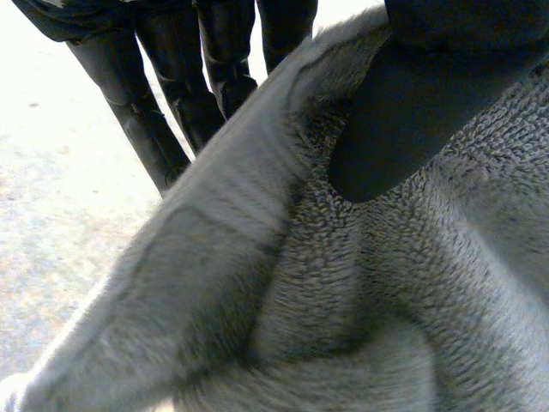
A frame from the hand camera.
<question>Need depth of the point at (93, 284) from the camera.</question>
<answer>58.8cm</answer>
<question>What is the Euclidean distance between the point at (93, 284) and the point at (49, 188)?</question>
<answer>18.0cm</answer>
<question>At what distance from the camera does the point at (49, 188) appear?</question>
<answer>56.4cm</answer>
